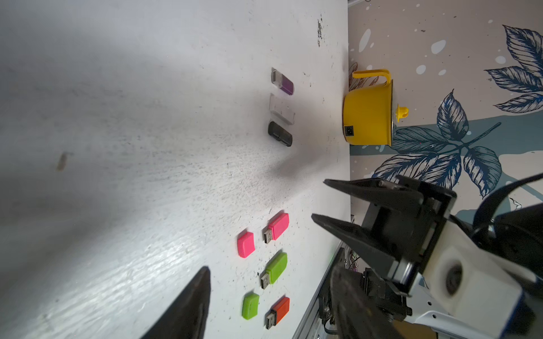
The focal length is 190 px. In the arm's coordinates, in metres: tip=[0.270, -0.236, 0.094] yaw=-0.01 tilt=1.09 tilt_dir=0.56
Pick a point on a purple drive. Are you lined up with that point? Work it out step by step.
Purple drive: pixel (280, 80)
Spot straight below the gripper: (175, 242)
Gap right in the picture ≈ 0.131 m
Gap up in the picture ≈ 0.157 m
Picture right, in the arm's axes = (cos(yaw), sin(yaw)) = (cos(-0.01), sin(-0.01)) = (1.000, -0.010)
Picture up, in the arm's axes = (-sin(yaw), cos(yaw)) = (0.010, 1.000)
Move = gap right × picture right + gap up × picture up = 0.131 × (1.000, -0.010) + 0.157 × (0.010, 1.000) = (0.133, 0.156) m
Target = tip + move = (0.270, -0.236) + (0.133, 0.156) = (0.403, -0.080) m
Length of the move = √(0.133² + 0.156²) = 0.205 m
Lined up (within 0.02 m)? 0.205 ≥ 0.02, so no
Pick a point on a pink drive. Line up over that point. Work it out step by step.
Pink drive: pixel (246, 241)
Spot straight below the gripper: (175, 242)
Gap right in the picture ≈ 0.069 m
Gap up in the picture ≈ -0.018 m
Picture right, in the arm's axes = (cos(yaw), sin(yaw)) = (cos(-0.01), sin(-0.01)) = (1.000, -0.010)
Picture up, in the arm's axes = (-sin(yaw), cos(yaw)) = (0.010, 1.000)
Move = gap right × picture right + gap up × picture up = 0.069 × (1.000, -0.010) + (-0.018) × (0.010, 1.000) = (0.069, -0.019) m
Target = tip + move = (0.270, -0.236) + (0.069, -0.019) = (0.339, -0.255) m
Length of the move = √(0.069² + (-0.019)²) = 0.072 m
Lined up before moving (within 0.02 m)? 0.072 ≥ 0.02, so no
